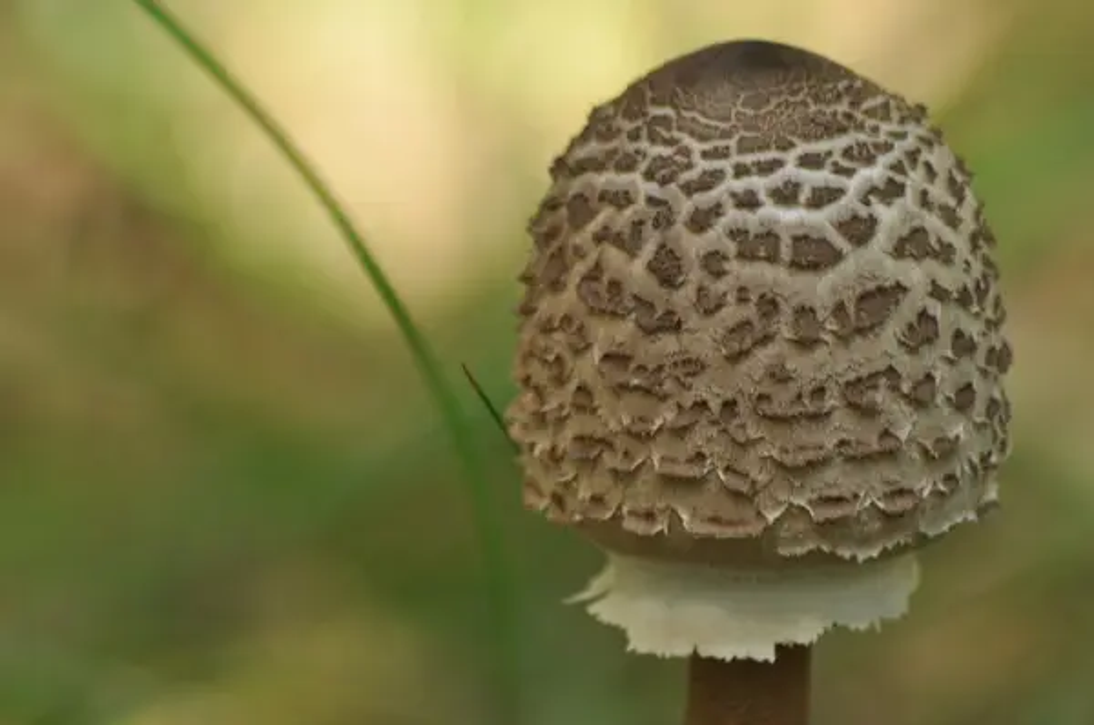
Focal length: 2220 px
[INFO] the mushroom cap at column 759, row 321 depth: 0.260 m
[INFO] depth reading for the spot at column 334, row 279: 0.362 m
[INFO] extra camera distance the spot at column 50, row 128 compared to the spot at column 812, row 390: 0.093 m
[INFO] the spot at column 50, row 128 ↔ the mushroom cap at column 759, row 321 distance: 0.143 m
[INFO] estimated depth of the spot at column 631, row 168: 0.269 m
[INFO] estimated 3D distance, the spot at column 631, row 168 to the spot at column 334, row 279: 0.103 m
